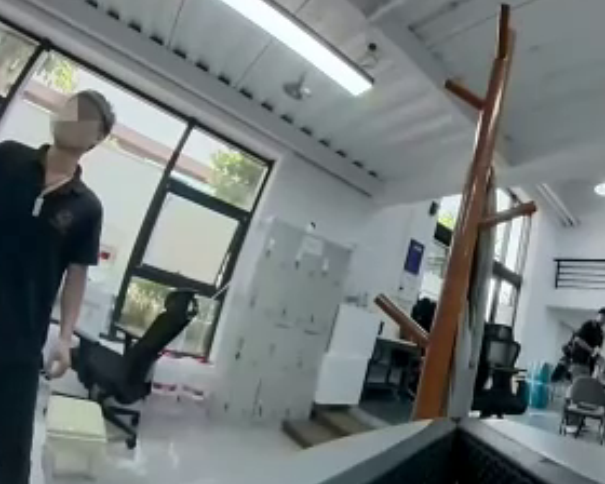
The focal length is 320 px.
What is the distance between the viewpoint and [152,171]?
10.909 ft

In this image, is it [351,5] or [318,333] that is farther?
[318,333]

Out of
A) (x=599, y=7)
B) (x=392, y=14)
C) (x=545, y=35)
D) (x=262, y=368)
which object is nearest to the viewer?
(x=599, y=7)

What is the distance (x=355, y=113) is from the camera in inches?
114.44

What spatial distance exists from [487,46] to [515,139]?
0.98 meters

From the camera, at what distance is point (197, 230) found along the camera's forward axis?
3.50 meters

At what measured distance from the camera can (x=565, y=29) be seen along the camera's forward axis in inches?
46.79

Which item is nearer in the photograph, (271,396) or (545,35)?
(545,35)

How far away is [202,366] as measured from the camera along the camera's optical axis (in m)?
2.95

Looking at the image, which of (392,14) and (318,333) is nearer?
(392,14)

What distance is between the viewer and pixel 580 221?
4.92m

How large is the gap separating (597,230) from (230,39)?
675.3 centimetres

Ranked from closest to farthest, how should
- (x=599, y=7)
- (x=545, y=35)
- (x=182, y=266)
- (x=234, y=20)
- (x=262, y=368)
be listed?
(x=599, y=7)
(x=545, y=35)
(x=234, y=20)
(x=262, y=368)
(x=182, y=266)

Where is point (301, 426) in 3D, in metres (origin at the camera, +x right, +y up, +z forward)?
(-0.110, -1.657, 2.852)

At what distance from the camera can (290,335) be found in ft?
10.08

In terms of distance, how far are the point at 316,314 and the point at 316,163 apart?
161.0 centimetres

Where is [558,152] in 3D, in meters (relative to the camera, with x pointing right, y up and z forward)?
(1.870, 0.742, 1.904)

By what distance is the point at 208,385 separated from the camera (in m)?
2.94

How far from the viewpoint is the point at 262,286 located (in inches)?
118.15

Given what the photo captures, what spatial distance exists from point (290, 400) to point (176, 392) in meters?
1.01

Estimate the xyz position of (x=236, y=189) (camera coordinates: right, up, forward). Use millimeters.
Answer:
(-704, 551, 3675)

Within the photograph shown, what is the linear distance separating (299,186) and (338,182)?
484mm

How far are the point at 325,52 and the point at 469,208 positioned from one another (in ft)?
5.80
